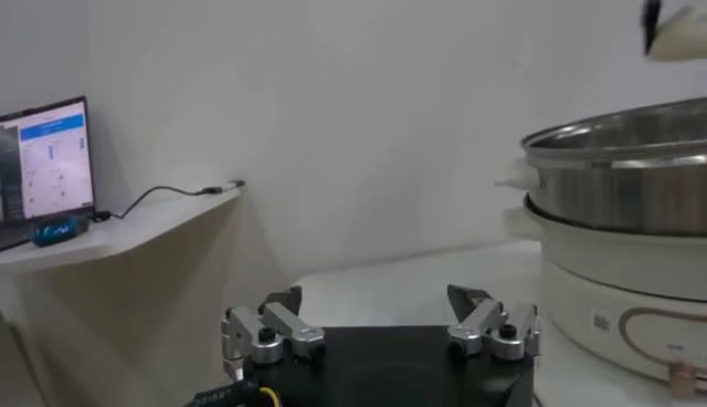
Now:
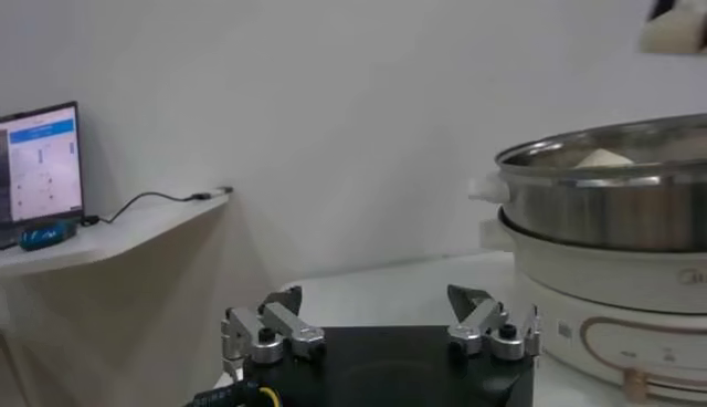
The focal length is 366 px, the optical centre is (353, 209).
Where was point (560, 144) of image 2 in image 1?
[590, 128]
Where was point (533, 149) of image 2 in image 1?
[560, 134]
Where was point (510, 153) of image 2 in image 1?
[537, 137]
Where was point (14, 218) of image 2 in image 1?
[27, 215]
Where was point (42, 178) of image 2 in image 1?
[53, 174]
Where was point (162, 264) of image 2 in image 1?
[174, 260]
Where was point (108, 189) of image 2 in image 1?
[119, 185]
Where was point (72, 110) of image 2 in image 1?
[81, 105]
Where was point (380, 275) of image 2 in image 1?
[396, 268]
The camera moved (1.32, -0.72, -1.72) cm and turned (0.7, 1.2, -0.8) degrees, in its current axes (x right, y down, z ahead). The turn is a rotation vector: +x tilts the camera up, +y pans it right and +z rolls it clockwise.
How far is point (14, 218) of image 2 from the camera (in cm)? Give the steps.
Match in image 1: (27, 215)
Lens distortion: small
With the camera's turn undone = (27, 215) rotated by (-0.7, -1.2, 0.8) degrees = (13, 215)
Shift in y = 215 - 218 = -3 px, too small to triangulate
Depth: about 76.5 cm
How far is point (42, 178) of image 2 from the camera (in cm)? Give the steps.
Match in image 1: (53, 174)
Lens distortion: small
With the camera's turn undone = (53, 174) rotated by (-0.7, -1.2, 0.8) degrees = (41, 174)
Shift in y = 174 - 178 = -4 px, too small to triangulate
Depth: about 76.7 cm
